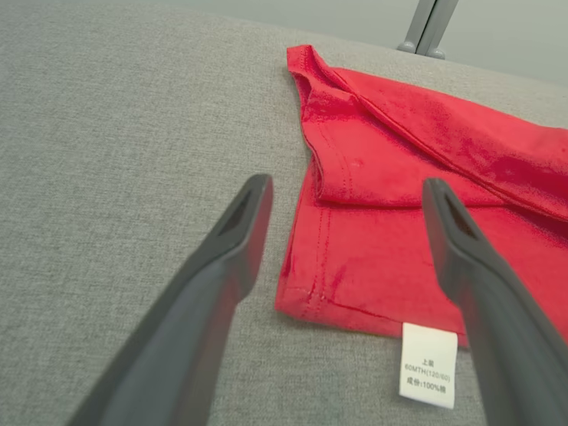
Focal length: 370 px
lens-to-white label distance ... 17 cm
